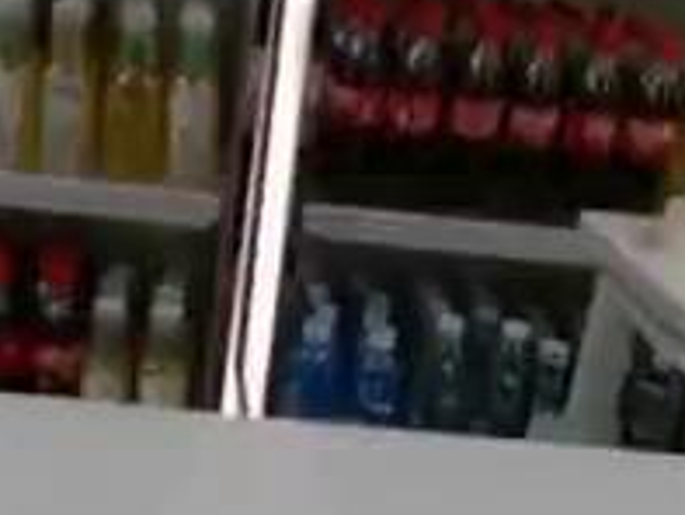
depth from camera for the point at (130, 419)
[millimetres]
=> 596
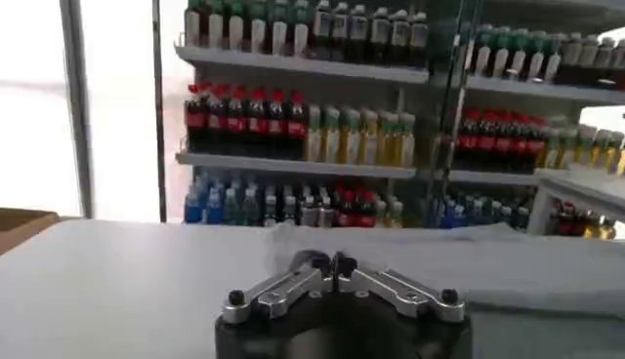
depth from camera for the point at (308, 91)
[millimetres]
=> 1461
